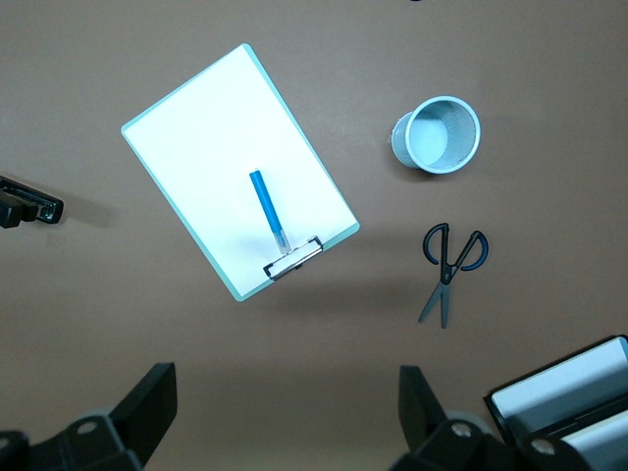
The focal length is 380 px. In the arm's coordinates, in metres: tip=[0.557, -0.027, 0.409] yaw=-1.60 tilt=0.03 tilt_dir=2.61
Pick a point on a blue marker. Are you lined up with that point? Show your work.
Blue marker: pixel (256, 177)
Going straight down, the gripper lands at: (310, 239)
Error right in the image ≈ -0.075 m
Error up in the image ≈ 0.092 m
Image right, in the arm's axes = (cos(yaw), sin(yaw)) = (cos(-1.60), sin(-1.60)) = (-0.029, -1.000)
Image up, in the arm's axes = (-sin(yaw), cos(yaw)) = (1.000, -0.029)
Move = error right × image right + error up × image up = -0.075 × (-0.029, -1.000) + 0.092 × (1.000, -0.029) = (0.094, 0.072) m
Target = tip + move = (0.557, -0.027) + (0.094, 0.072) = (0.651, 0.045) m
Distance to move = √(0.094² + 0.072²) = 0.118 m
Lined up (within 0.02 m)? 0.118 ≥ 0.02, so no
